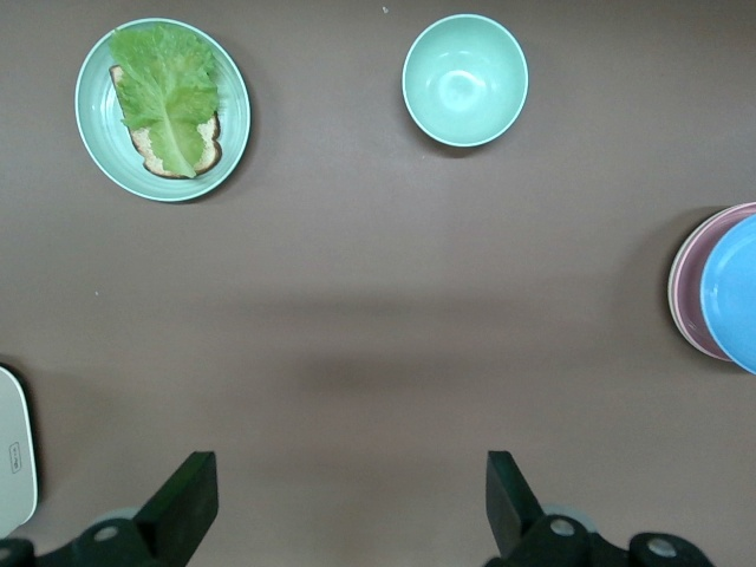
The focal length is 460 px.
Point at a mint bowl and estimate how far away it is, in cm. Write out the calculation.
Location: (463, 79)
Edge pixels: (402, 80), (528, 80)
Size in pixels = 528 - 402 = 126 px
True size ~ 13.9 cm
Distance = focal length * true size / size in pixels = 460 * 13.9 / 126 = 50.7 cm
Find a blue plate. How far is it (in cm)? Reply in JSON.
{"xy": [735, 289], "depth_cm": 52.8}
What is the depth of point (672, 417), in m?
0.60
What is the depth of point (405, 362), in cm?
59.0
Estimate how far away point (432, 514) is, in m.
0.62
